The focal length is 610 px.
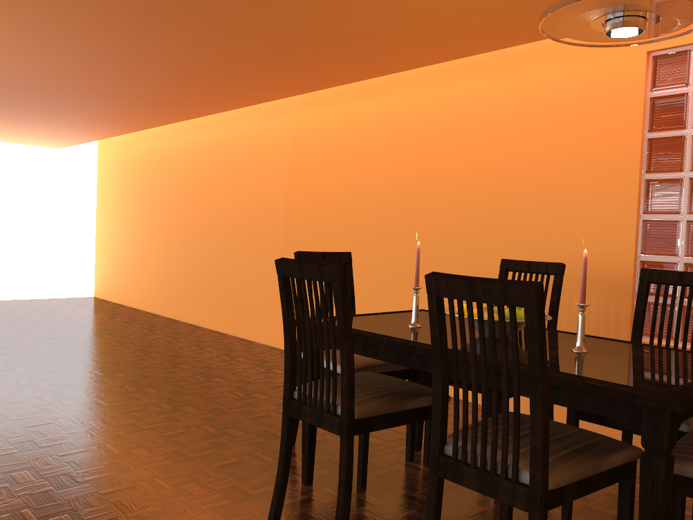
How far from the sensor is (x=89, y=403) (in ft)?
9.85

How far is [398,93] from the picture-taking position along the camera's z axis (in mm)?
3713

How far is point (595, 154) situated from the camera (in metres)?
2.81

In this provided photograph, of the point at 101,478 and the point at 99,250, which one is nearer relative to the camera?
the point at 101,478

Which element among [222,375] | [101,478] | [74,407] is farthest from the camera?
[222,375]

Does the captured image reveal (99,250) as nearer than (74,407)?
No

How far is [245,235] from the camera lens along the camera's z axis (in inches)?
195

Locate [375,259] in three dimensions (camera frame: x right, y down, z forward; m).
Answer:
(0.18, 0.00, 3.85)

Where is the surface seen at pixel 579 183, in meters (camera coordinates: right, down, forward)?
(1.09, -0.36, 2.87)

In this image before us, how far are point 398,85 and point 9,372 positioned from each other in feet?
9.32

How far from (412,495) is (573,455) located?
2.87 feet

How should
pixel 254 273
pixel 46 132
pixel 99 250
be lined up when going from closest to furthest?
pixel 254 273 → pixel 46 132 → pixel 99 250

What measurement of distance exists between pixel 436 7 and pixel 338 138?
6.29 feet

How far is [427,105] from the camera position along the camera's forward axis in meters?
3.54

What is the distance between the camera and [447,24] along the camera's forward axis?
2404 mm

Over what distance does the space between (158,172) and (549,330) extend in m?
4.87

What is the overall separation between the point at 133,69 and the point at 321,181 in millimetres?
1443

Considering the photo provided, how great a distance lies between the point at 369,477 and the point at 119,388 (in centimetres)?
169

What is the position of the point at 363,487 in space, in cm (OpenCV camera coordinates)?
(6, 79, 214)

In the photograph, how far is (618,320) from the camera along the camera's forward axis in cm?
273

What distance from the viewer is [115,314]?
603 cm

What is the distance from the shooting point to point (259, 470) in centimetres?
225
